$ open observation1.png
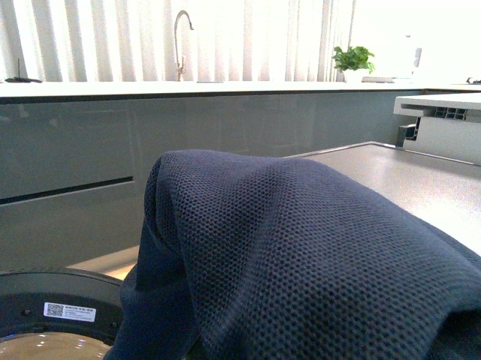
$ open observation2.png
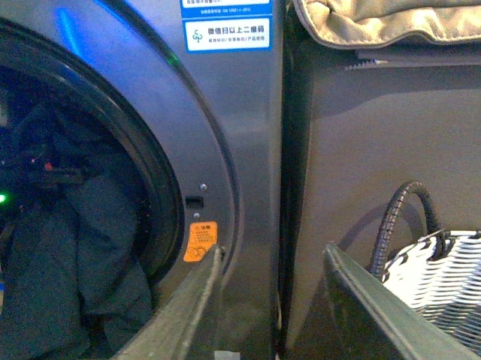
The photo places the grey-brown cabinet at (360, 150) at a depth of 0.281 m.
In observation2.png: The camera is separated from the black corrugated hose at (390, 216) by 0.223 m.
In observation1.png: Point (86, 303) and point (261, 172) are 0.470 m apart.
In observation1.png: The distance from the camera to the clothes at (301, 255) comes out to 0.060 m.
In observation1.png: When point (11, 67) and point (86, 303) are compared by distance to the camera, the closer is point (86, 303).
